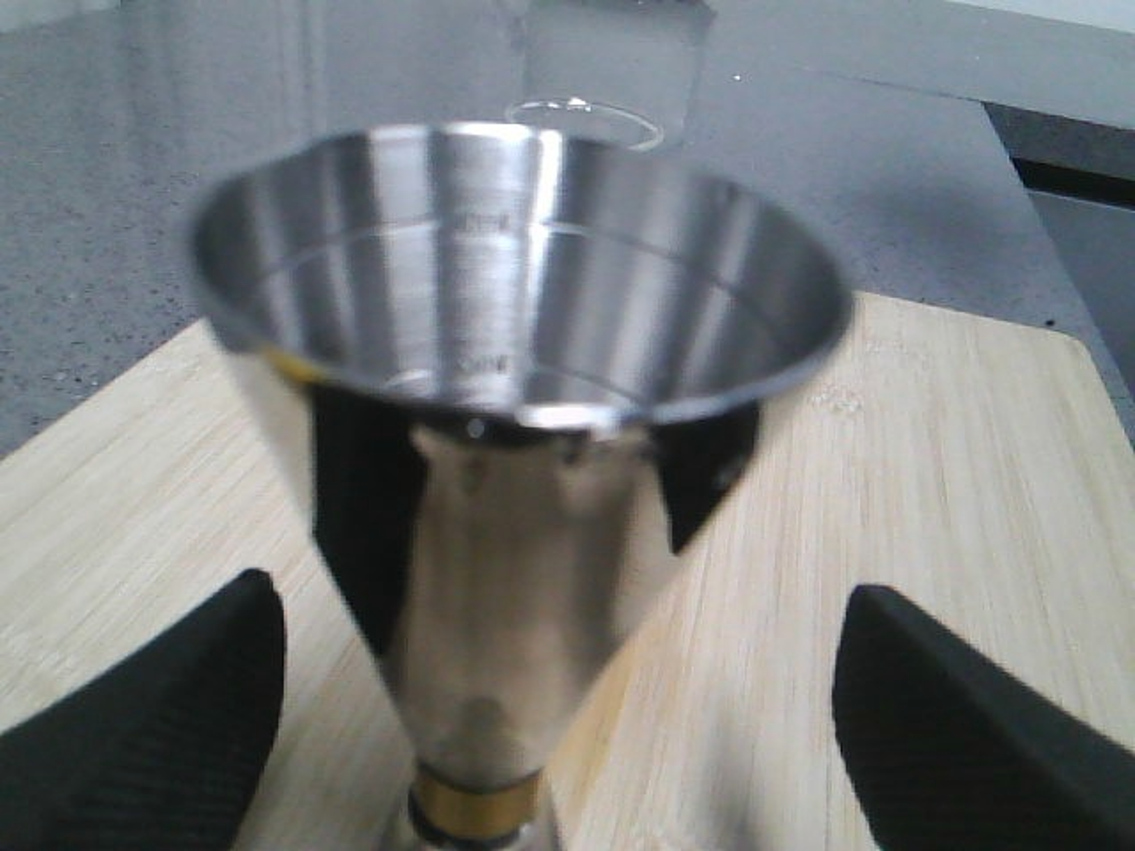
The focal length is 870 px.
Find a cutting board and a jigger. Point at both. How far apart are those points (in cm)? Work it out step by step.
Cutting board: pixel (951, 465), depth ~ 24.8 cm
Jigger: pixel (509, 337), depth ~ 11.8 cm
Gap across the image ~ 11.9 cm
Depth gap = 24.8 - 11.8 = 13.0 cm
Distance = sqrt(gap across the image**2 + depth gap**2) = sqrt(11.9**2 + 13.0**2) = 17.6 cm
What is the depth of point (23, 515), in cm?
18.9
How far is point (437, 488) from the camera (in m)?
0.06
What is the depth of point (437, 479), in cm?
5.9
